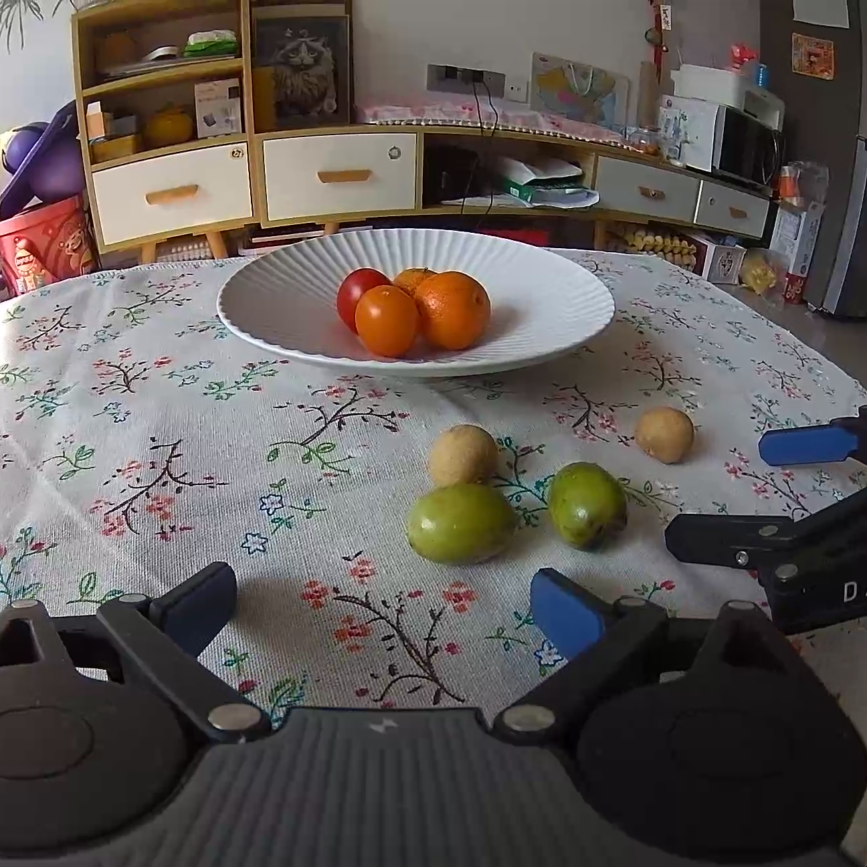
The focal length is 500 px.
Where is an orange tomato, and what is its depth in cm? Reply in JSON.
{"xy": [387, 320], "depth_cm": 22.9}
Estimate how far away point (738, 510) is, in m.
0.176
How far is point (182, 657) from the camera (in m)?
0.074
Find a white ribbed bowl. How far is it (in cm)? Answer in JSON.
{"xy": [278, 315], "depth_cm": 25.1}
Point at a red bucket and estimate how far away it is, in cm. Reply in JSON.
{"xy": [41, 245], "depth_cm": 86.3}
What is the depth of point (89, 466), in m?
0.189
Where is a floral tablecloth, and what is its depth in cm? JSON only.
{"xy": [98, 482], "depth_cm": 18.1}
